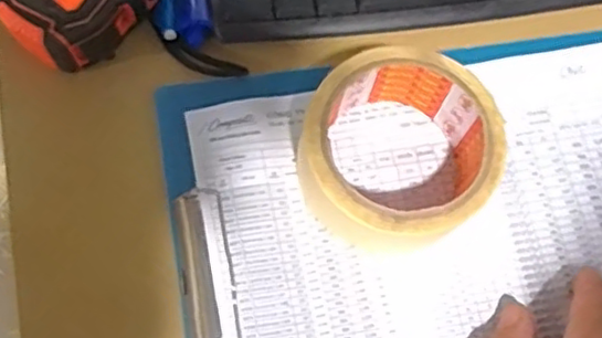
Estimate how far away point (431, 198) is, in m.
0.340
